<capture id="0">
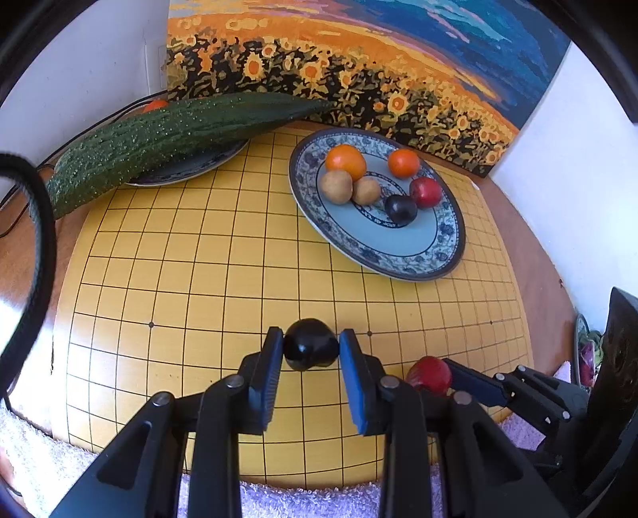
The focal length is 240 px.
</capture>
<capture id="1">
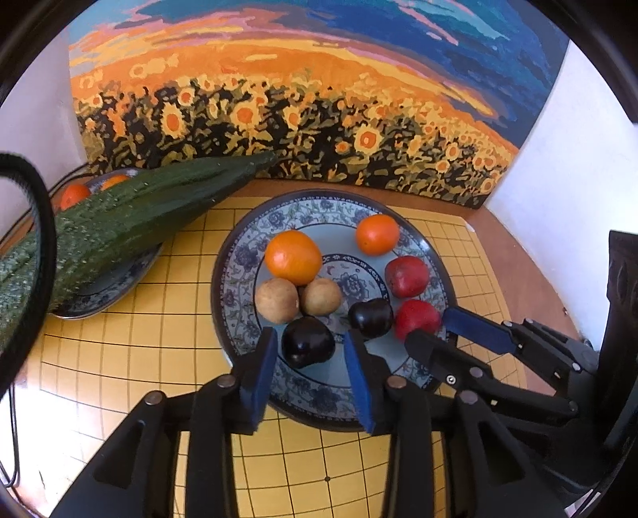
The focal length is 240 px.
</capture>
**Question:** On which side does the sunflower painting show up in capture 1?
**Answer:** right

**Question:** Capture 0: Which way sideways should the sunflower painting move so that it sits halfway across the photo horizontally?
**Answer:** left

